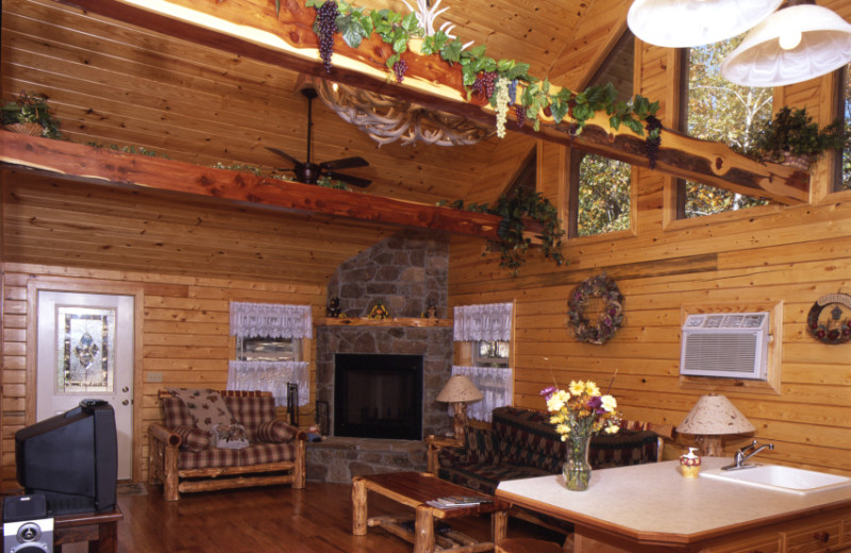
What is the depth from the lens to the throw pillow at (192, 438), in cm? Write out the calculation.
Opposite edges: (174, 431), (209, 435)
True size across the view ≈ 33.8 cm
Size in pixels = sqrt((209 - 174)^2 + (435 - 431)^2) = 35 px
Focal length ≈ 660 px
Distance from the camera = focal length * true size / size in pixels = 660 * 33.8 / 35 = 637.4 cm
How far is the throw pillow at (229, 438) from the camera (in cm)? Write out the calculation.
Opposite edges: (210, 438), (248, 438)
True size across the view ≈ 37.2 cm
Size in pixels = 248 - 210 = 38 px
Distance from the camera = focal length * true size / size in pixels = 660 * 37.2 / 38 = 646.1 cm
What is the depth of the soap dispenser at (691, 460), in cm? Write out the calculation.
Opposite edges: (690, 447), (690, 477)
True size across the view ≈ 14.5 cm
Size in pixels = 477 - 447 = 30 px
Distance from the camera = focal length * true size / size in pixels = 660 * 14.5 / 30 = 319.0 cm
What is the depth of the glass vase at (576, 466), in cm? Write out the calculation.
Opposite edges: (576, 435), (576, 491)
True size across the view ≈ 24.0 cm
Size in pixels = 491 - 435 = 56 px
Distance from the camera = focal length * true size / size in pixels = 660 * 24.0 / 56 = 282.9 cm
